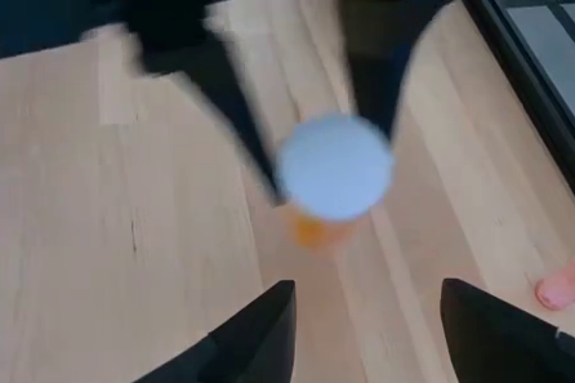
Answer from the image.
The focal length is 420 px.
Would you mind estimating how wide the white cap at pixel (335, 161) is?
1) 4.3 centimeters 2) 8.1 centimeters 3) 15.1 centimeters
1
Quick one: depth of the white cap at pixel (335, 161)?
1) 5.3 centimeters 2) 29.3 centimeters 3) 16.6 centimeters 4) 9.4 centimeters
3
